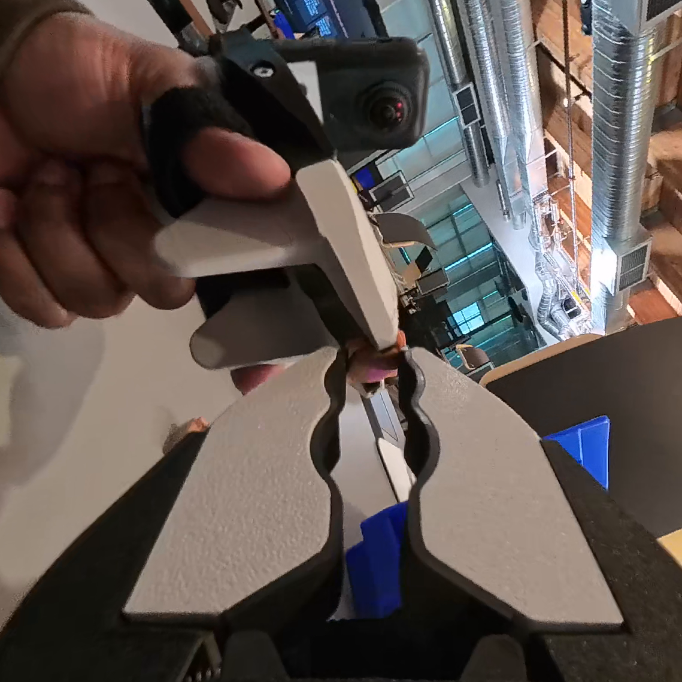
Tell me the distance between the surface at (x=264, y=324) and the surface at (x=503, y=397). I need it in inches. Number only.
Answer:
23.5
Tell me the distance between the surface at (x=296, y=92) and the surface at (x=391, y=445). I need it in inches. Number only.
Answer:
23.1
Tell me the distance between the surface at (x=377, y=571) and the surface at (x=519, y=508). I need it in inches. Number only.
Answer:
11.5
